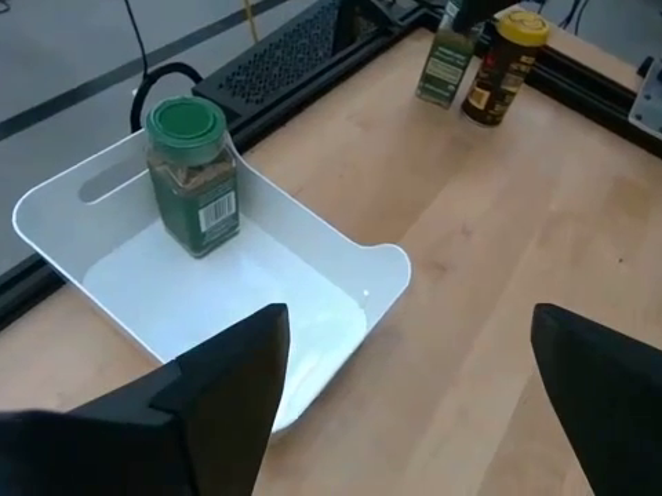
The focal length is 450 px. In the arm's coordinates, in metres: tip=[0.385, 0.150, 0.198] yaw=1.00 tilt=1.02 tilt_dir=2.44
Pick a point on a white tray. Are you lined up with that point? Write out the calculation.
White tray: at (104, 281)
Going straight down, the gripper lands at: (314, 486)
Offset right in the image ≈ -0.154 m
Offset up in the image ≈ 0.116 m
Image right, in the arm's axes = (cos(yaw), sin(yaw)) = (cos(1.00), sin(1.00)) = (0.540, 0.841)
Image up, in the arm's axes = (-sin(yaw), cos(yaw)) = (-0.841, 0.540)
Move = offset right · image right + offset up · image up = -0.154 · (0.540, 0.841) + 0.116 · (-0.841, 0.540) = (-0.181, -0.067) m
Goal = tip + move = (0.385, 0.150) + (-0.181, -0.067) = (0.204, 0.083) m
Length of the move = √((-0.181)² + (-0.067)²) = 0.193 m
Lined up (within 0.02 m)? 0.193 ≥ 0.02, so no
